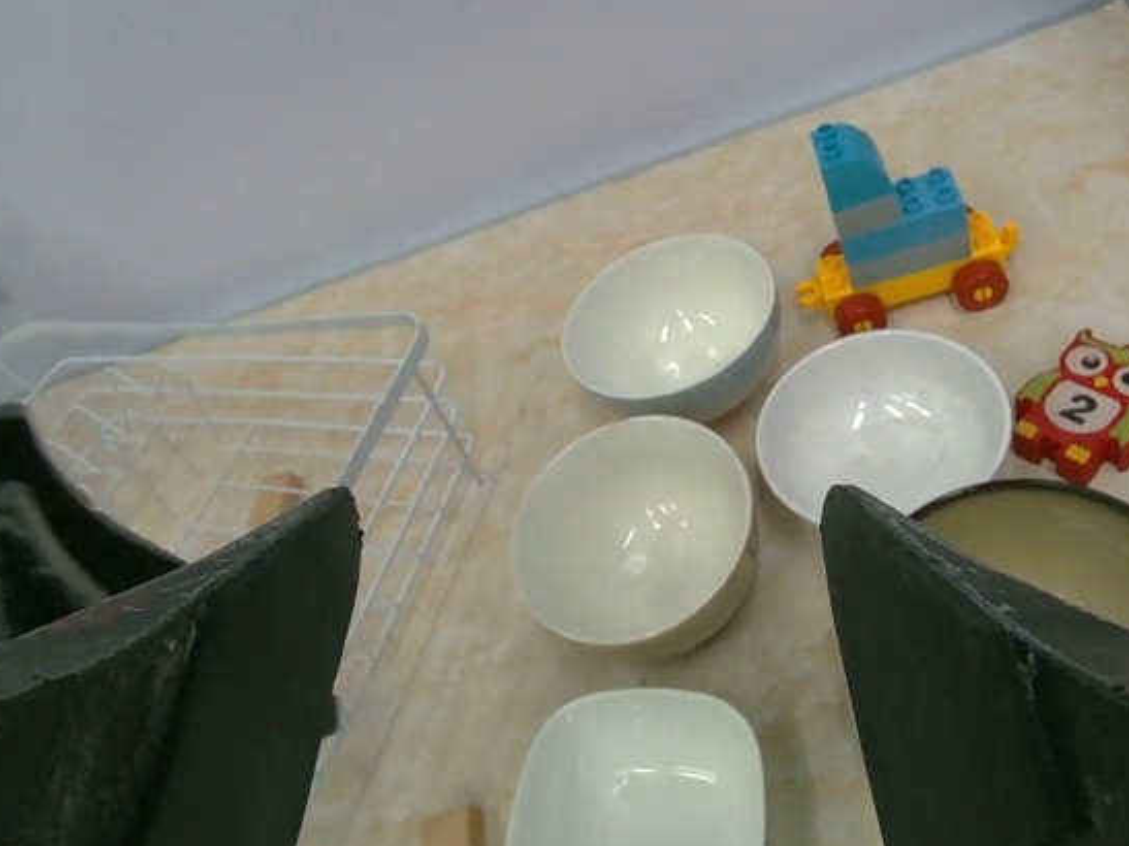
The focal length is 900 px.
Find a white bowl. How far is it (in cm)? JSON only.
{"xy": [640, 789], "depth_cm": 39.1}
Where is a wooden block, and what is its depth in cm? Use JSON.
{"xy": [450, 828], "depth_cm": 39.7}
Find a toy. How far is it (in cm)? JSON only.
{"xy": [1090, 401], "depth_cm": 40.5}
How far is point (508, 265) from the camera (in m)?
0.671
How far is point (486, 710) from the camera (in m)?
0.444
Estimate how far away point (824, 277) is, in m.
0.501
